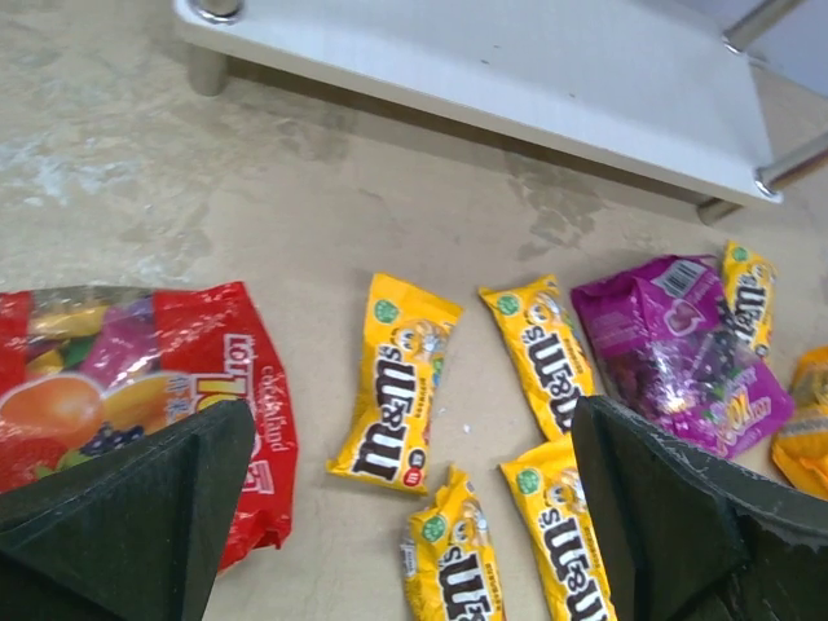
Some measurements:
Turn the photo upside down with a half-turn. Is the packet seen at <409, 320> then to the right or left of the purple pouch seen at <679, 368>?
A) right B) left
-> A) right
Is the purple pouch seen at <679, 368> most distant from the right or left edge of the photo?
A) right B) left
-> B) left
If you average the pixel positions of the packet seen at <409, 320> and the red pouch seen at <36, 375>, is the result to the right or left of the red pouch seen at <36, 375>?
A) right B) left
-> A) right
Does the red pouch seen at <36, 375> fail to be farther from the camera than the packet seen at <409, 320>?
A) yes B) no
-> A) yes
